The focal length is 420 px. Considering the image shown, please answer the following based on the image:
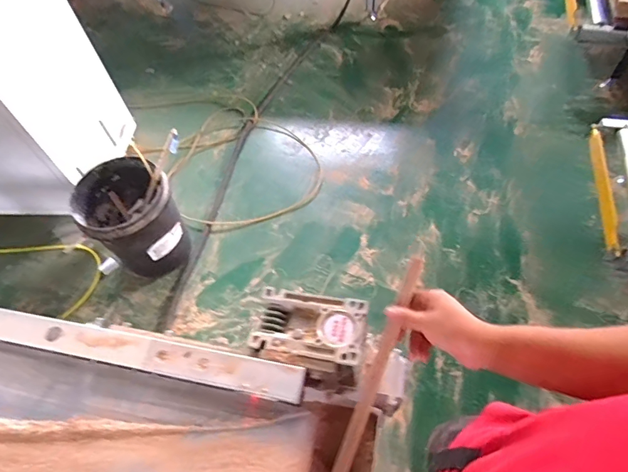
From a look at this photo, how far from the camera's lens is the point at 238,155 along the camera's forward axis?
6.814ft

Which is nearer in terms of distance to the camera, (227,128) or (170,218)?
(170,218)

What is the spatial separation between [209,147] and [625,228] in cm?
185.3

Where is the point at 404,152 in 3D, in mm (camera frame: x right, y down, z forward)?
(439, -403, 2051)

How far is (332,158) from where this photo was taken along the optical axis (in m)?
2.079

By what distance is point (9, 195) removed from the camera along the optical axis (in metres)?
1.755

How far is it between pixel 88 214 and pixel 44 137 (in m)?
0.328

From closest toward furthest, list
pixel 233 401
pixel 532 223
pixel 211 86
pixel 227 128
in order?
pixel 233 401 < pixel 532 223 < pixel 227 128 < pixel 211 86

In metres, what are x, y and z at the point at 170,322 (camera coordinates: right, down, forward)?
(-0.546, 0.328, 1.611)

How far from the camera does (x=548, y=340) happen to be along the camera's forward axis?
0.470m

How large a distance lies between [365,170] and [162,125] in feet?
3.661

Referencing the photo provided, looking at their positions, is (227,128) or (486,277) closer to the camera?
(486,277)

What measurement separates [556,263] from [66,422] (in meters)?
1.692

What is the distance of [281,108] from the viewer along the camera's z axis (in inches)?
92.65

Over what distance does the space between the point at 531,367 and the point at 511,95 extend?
2.168 meters

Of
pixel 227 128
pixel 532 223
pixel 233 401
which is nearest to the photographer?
pixel 233 401

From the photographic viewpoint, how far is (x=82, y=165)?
1696 mm

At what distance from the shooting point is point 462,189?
1912mm

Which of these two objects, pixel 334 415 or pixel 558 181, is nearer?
pixel 334 415

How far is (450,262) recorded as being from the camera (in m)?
1.693

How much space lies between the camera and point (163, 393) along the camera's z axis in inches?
20.77

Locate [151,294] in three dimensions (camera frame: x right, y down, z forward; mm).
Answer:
(-654, 236, 1706)

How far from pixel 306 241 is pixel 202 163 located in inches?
26.66
